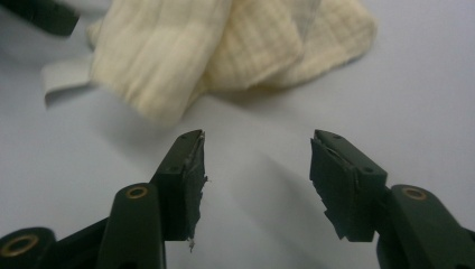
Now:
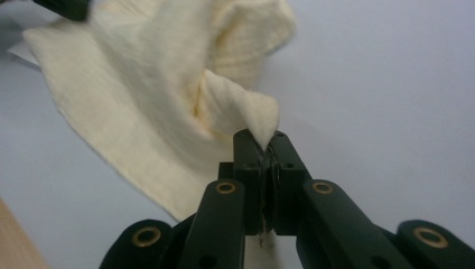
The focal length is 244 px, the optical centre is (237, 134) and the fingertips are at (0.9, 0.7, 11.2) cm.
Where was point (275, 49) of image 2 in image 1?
[349, 61]
